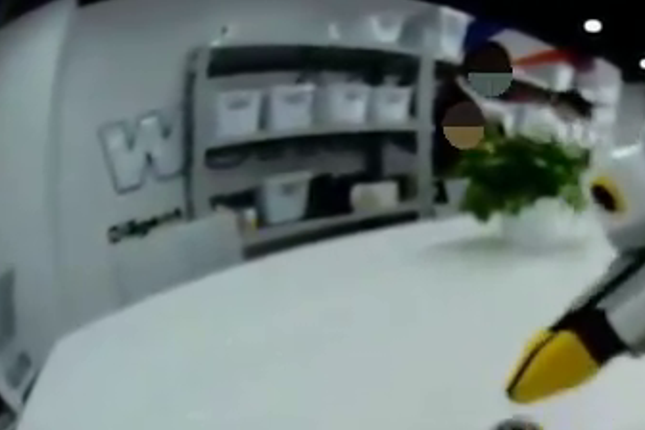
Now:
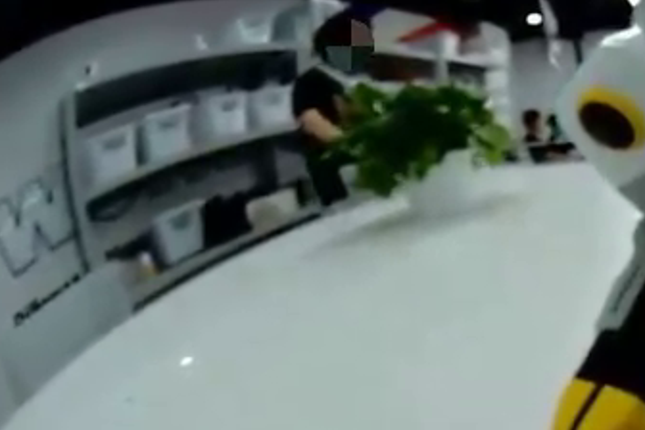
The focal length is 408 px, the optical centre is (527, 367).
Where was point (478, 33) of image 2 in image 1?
[593, 69]
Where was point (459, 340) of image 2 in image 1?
[514, 342]
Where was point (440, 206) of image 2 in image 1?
[525, 239]
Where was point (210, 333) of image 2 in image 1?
[332, 296]
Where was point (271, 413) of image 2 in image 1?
[388, 356]
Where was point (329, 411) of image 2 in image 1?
[427, 362]
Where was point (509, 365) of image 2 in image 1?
hidden
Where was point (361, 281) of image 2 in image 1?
[455, 288]
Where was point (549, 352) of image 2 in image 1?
hidden
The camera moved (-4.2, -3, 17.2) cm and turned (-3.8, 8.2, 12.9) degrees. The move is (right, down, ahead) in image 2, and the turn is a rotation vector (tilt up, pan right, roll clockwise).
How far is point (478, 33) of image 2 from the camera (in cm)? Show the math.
Same point in image 1: (593, 69)
Lens distortion: too large to triangulate
Depth ≈ 325.9 cm
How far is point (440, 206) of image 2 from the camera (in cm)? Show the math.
Same point in image 1: (525, 239)
Lens distortion: too large to triangulate
Depth ≈ 73.9 cm
